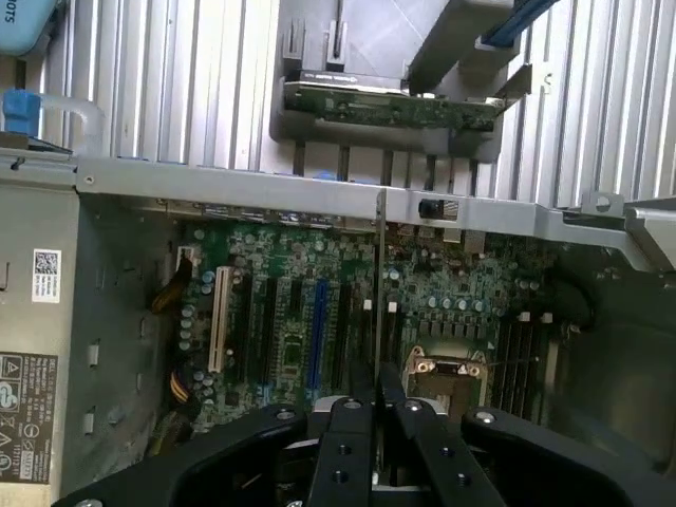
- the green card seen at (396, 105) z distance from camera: 0.304 m
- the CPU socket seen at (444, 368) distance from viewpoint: 0.364 m
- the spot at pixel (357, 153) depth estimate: 0.373 m
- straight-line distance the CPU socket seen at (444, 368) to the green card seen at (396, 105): 0.223 m
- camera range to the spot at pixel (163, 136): 0.358 m
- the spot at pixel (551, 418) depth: 0.363 m
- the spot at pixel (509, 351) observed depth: 0.368 m
